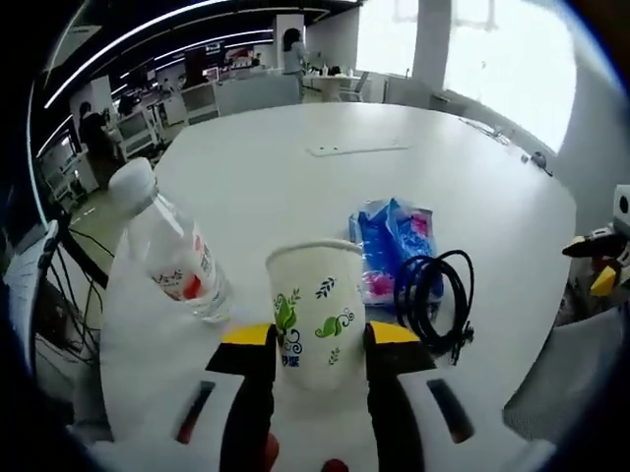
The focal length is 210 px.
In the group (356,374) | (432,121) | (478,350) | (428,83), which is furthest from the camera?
(428,83)

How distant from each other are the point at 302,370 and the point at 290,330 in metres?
0.02

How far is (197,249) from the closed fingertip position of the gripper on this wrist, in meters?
0.10

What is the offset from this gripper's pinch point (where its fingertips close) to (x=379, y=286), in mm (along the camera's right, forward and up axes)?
(64, 85, -4)

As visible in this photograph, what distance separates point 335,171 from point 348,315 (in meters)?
0.35

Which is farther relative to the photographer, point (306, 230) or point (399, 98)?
point (399, 98)

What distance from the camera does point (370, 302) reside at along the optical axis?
20.0 centimetres

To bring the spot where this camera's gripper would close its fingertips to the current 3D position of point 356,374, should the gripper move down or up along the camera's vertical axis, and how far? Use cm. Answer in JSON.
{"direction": "down", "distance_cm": 2.5}

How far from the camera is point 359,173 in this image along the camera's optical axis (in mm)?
407

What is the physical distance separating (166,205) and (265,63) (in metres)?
6.60

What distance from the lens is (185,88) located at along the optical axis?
1.63 m

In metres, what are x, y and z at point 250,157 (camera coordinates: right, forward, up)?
(-0.170, 0.452, 0.184)

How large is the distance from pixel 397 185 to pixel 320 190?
0.15m

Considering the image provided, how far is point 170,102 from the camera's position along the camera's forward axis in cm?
328.4

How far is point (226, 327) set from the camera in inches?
7.56

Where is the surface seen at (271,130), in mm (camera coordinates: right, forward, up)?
(-162, 594, 336)

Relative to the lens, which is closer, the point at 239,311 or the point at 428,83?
the point at 239,311

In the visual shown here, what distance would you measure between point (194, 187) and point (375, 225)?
14.44 inches

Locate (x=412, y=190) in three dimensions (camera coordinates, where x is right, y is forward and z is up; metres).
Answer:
(0.180, 0.376, 0.088)

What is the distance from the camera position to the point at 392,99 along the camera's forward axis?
185.0 cm

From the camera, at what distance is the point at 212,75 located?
206.3 cm

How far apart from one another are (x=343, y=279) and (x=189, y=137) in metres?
0.84

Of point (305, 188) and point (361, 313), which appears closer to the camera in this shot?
point (361, 313)

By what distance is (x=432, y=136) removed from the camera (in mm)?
656

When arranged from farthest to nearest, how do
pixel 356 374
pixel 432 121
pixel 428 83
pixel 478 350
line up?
pixel 428 83 > pixel 432 121 > pixel 478 350 > pixel 356 374

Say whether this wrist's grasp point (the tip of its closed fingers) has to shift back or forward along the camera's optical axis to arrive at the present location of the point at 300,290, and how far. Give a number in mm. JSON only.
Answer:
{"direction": "back", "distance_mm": 23}

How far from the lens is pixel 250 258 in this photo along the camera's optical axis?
257 millimetres
